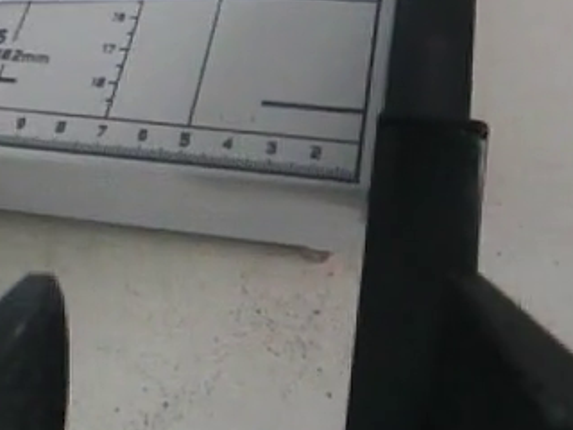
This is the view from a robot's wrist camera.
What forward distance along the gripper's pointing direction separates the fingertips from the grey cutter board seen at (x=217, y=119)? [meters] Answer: 0.08 meters.
